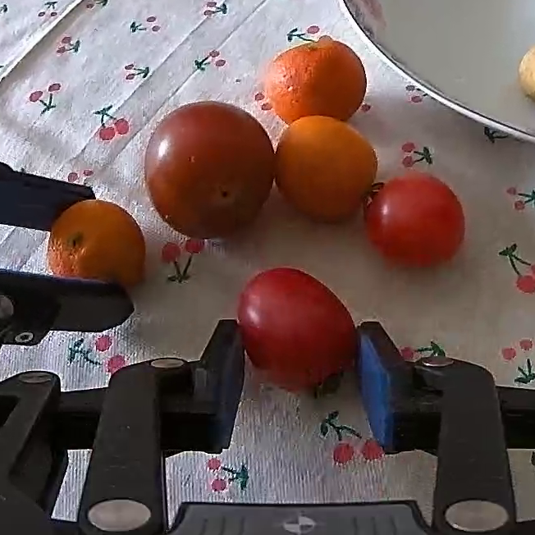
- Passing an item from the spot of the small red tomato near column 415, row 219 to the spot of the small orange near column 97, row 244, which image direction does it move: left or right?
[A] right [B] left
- [B] left
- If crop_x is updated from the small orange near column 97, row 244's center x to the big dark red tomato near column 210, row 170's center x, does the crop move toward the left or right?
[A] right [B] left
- [A] right
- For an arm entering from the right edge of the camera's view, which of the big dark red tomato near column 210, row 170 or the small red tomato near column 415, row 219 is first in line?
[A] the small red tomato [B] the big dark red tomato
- [A] the small red tomato
